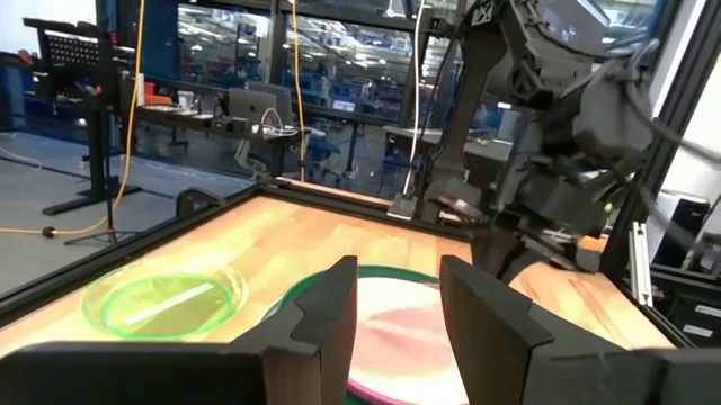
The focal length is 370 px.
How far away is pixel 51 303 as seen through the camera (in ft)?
1.123

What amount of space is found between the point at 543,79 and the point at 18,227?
2589 millimetres

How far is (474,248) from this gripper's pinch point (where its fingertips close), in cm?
30.3

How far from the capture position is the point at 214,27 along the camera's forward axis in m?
3.201

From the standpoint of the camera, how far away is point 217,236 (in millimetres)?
538

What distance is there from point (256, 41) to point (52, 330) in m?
3.377

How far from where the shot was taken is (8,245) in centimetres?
176.8

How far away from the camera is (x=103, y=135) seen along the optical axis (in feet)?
7.280

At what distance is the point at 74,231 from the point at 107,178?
453 millimetres

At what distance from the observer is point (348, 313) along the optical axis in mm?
83

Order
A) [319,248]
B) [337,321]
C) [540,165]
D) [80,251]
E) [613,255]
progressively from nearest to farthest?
[337,321], [540,165], [319,248], [613,255], [80,251]

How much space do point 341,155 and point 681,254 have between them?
8.673 ft

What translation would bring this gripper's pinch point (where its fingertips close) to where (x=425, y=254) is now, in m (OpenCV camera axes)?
(0.092, 0.062, 0.496)

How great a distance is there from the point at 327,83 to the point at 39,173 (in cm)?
236.2

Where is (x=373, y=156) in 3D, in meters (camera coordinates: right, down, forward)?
(0.090, -0.467, 3.456)

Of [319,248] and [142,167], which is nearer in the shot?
[319,248]

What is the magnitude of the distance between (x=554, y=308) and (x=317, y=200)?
1.522 ft

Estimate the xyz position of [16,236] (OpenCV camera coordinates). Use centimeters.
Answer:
(-178.6, 15.7, 185.5)

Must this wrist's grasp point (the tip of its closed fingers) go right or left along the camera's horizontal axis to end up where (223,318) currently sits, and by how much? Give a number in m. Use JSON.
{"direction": "left", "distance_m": 0.151}

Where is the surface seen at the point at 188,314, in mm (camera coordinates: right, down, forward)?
(-175, 108, 362)

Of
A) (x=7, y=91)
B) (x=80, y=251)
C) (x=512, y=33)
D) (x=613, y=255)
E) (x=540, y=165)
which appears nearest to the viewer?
(x=540, y=165)

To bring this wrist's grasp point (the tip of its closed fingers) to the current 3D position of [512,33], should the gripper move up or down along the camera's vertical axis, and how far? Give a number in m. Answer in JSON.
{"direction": "up", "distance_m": 0.232}

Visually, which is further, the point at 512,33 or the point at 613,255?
the point at 613,255

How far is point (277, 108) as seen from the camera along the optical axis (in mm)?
2161

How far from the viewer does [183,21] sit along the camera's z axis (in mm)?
3189

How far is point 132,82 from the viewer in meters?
1.882

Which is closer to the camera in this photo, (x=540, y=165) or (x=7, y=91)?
(x=540, y=165)
